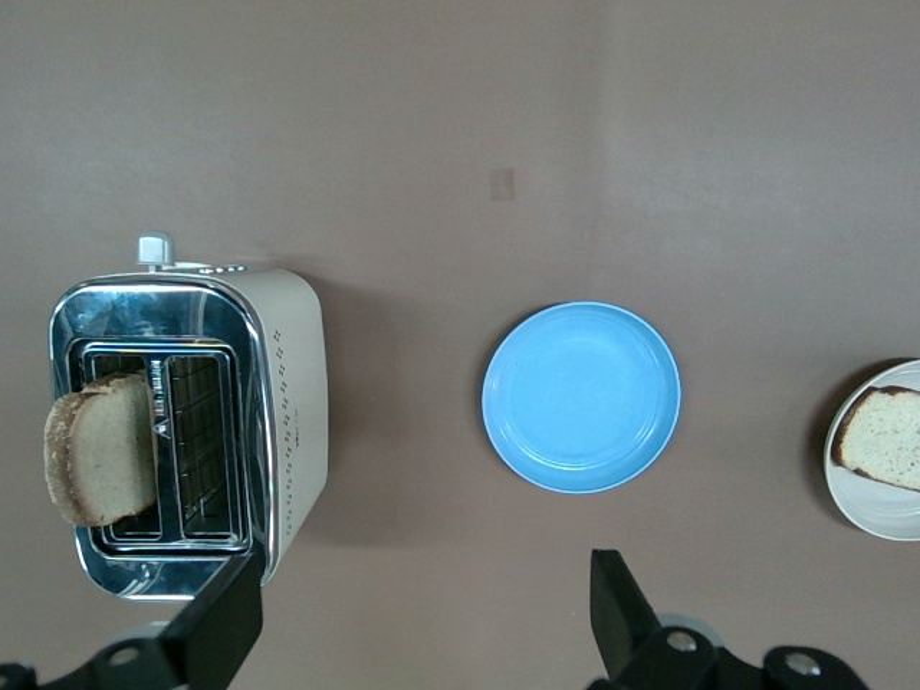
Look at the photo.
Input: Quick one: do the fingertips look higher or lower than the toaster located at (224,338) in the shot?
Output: lower
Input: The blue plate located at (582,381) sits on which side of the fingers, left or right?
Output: right
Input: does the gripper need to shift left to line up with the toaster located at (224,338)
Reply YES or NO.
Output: YES
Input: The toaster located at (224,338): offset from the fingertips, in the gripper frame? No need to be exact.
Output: left by 6 inches; up by 2 inches; forward by 9 inches
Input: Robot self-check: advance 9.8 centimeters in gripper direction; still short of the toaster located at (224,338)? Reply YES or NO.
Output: YES
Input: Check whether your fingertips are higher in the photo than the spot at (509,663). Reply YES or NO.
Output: YES
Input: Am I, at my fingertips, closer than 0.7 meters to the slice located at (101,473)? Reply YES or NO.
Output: YES
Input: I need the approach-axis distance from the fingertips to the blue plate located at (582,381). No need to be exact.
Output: 16 inches
